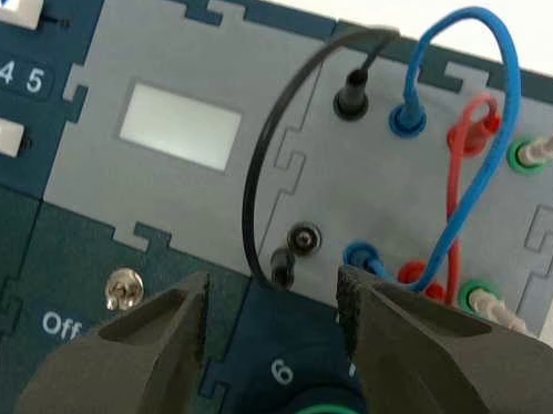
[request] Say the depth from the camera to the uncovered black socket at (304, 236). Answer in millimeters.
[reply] About 189 millimeters
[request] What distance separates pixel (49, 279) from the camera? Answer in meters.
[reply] About 0.201 meters
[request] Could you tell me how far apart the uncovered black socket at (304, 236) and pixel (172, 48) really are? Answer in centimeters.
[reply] About 9.7 centimeters
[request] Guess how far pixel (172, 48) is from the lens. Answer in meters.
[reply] About 0.197 meters
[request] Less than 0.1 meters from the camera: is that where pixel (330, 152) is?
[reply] No
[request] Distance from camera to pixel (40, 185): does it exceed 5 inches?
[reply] Yes
